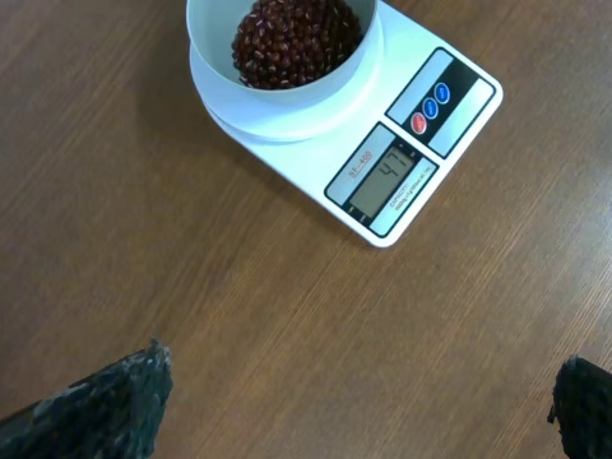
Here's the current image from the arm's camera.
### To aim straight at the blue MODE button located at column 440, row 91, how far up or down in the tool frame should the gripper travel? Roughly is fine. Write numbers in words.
thirty millimetres up

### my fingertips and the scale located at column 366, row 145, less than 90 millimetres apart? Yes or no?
no

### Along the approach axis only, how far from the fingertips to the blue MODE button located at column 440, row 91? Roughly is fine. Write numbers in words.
two hundred fifty millimetres

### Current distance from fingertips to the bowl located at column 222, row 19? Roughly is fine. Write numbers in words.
two hundred seventy-seven millimetres

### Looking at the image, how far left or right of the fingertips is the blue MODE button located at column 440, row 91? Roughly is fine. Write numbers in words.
fifty-three millimetres right

